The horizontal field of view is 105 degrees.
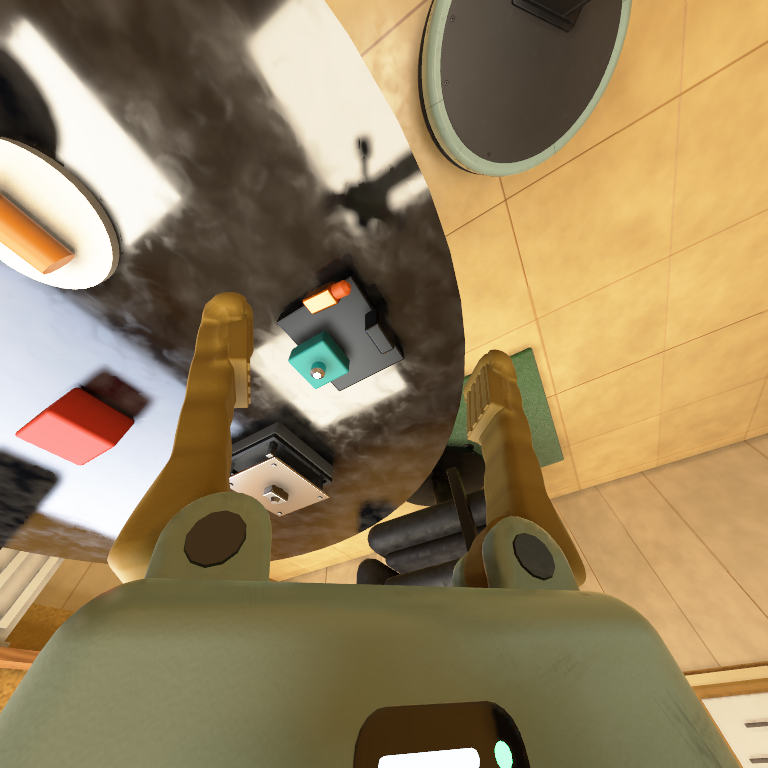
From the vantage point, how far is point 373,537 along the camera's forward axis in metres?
1.386

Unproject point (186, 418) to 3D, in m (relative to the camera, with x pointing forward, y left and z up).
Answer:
(0.070, 0.048, -0.008)

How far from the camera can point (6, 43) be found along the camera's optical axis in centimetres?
20.1

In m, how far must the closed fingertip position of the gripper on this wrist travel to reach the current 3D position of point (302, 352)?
0.198

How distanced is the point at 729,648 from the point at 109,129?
2638mm

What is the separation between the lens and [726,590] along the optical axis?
1.499m

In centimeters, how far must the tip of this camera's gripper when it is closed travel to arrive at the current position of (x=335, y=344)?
20.4

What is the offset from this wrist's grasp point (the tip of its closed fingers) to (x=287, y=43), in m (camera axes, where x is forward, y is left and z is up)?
(0.073, 0.063, 0.228)

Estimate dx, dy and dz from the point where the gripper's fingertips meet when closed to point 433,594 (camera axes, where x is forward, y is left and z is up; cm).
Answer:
(-9.1, -1.4, -4.7)

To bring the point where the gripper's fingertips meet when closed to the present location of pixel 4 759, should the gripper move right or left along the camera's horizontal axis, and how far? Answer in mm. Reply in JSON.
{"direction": "left", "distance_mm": 25}

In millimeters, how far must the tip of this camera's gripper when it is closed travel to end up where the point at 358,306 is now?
190

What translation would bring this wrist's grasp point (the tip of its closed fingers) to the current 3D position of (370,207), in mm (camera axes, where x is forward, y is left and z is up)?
(139, 7, 151)

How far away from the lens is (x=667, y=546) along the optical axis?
1712 mm

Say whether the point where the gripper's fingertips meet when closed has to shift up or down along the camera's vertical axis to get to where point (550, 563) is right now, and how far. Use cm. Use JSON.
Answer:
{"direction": "down", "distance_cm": 5.4}

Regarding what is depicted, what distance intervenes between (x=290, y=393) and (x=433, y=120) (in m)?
0.740

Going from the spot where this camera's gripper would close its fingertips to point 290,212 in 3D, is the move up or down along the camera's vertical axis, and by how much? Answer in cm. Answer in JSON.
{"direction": "up", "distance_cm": 14.6}

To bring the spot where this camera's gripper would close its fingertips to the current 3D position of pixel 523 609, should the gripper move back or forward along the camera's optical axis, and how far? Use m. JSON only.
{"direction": "back", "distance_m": 0.091}

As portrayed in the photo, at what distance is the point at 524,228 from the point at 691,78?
0.511 metres

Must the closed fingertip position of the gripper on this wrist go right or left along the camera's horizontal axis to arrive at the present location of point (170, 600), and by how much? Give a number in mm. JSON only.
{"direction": "left", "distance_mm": 19}

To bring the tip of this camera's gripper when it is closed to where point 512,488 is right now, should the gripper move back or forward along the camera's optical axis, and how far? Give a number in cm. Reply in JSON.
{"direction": "back", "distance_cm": 5.3}
